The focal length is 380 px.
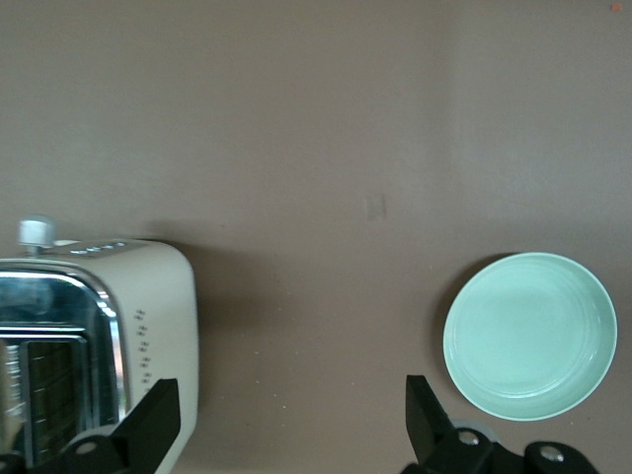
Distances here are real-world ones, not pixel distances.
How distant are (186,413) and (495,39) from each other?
53.0 cm

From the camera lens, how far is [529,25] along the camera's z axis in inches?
16.59

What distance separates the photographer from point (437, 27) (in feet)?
1.38

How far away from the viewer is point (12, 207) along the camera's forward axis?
439 millimetres

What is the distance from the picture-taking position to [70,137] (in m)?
0.43

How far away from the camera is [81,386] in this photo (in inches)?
10.72

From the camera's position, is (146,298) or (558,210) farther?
(558,210)

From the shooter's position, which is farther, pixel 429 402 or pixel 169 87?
pixel 169 87

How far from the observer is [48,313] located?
0.26 m

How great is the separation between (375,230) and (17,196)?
41.6cm

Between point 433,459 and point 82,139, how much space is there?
1.577ft

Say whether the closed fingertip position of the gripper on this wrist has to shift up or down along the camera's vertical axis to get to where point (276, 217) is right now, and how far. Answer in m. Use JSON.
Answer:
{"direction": "up", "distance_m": 0.089}

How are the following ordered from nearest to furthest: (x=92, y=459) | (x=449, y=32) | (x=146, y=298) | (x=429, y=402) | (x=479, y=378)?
(x=92, y=459) → (x=429, y=402) → (x=146, y=298) → (x=449, y=32) → (x=479, y=378)

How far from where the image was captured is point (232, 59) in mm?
423

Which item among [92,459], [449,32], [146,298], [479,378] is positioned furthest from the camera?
[479,378]

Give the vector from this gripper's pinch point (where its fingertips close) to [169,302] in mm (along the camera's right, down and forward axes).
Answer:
(-130, -5, 194)

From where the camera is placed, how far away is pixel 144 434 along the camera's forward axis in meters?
0.12

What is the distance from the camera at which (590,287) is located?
43.3 cm

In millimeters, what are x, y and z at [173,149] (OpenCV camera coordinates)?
(-166, -104, 433)

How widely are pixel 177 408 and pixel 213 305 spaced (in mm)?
313

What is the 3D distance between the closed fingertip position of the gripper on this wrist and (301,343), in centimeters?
29.9

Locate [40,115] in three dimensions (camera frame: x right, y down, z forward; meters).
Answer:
(-0.314, -0.143, 0.429)

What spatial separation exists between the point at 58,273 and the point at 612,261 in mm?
559

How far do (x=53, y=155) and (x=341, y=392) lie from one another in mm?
435

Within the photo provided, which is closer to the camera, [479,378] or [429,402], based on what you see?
[429,402]

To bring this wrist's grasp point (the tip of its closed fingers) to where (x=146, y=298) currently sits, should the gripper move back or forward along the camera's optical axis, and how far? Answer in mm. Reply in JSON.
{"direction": "forward", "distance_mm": 152}

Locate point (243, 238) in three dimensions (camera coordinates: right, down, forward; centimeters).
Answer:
(-8.8, -0.3, 44.4)
